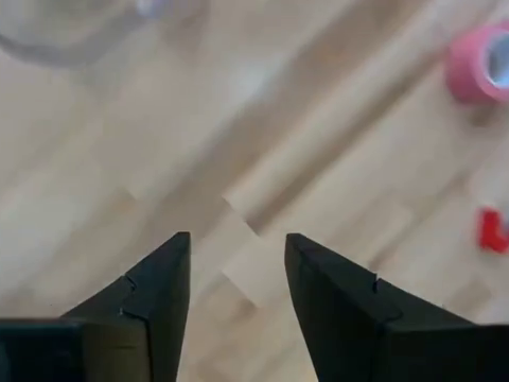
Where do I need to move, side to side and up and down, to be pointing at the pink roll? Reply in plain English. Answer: The planar move that aligns the end effector with the pink roll is 23.6 centimetres right and 6.4 centimetres up.
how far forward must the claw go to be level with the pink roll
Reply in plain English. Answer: Ignoring sideways offset, the pink roll is ahead of the fingertips along the gripper's axis by 21.9 centimetres.
